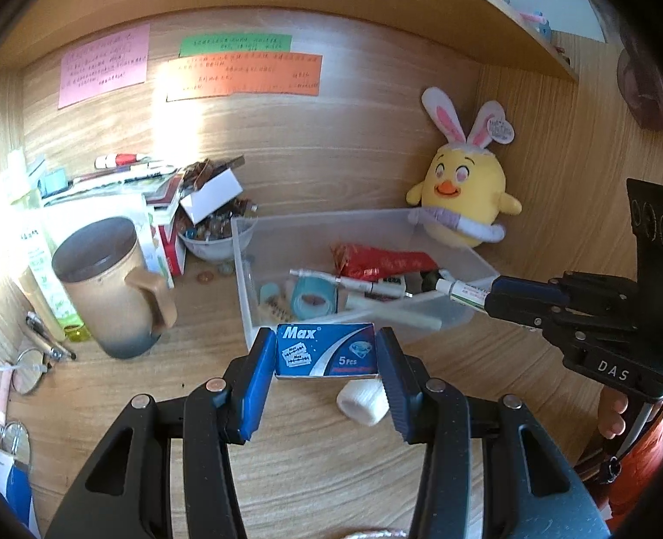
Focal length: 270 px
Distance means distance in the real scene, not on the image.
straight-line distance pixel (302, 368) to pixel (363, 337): 3 centimetres
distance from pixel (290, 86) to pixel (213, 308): 30 centimetres
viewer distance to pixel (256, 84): 28 centimetres
